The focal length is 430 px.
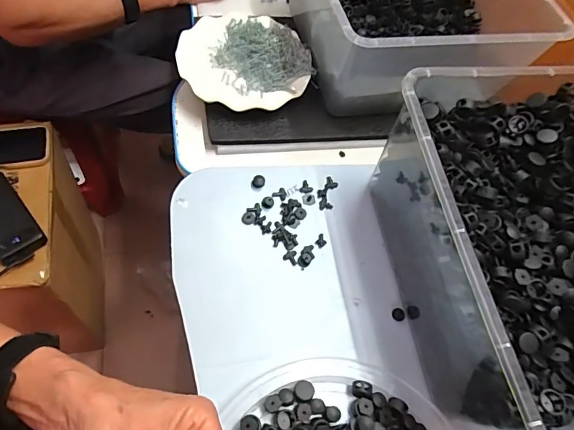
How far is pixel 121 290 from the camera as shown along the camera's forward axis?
1.069 meters

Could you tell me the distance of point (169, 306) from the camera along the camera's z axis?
3.233ft

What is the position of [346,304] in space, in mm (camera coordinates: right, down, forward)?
(56, 87, 418)

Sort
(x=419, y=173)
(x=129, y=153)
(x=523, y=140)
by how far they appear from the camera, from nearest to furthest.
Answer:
1. (x=523, y=140)
2. (x=419, y=173)
3. (x=129, y=153)

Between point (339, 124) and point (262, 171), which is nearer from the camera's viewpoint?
point (262, 171)

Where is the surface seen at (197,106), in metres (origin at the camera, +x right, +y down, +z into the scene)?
(-0.122, -0.145, 0.565)

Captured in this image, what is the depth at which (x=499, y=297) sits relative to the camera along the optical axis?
0.350 metres

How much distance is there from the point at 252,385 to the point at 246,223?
0.508 feet

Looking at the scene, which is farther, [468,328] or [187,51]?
[187,51]

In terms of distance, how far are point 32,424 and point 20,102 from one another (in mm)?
616

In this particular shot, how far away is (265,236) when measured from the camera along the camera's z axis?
43.0 cm

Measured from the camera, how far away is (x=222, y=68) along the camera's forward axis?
59.4 centimetres

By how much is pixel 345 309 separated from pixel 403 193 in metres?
0.145

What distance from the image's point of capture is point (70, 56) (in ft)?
2.268

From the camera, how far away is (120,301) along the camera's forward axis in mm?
1053

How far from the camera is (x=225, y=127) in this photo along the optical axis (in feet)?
1.814

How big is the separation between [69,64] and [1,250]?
32.9cm

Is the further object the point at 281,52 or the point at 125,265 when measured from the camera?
the point at 125,265

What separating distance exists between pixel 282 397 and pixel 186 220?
18.9 cm

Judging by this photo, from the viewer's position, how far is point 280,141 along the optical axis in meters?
0.562

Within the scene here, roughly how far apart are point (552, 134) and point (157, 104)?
60.8cm

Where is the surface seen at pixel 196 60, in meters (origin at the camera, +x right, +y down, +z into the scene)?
(-0.126, -0.213, 0.581)

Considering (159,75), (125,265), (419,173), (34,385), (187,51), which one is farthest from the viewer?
(125,265)
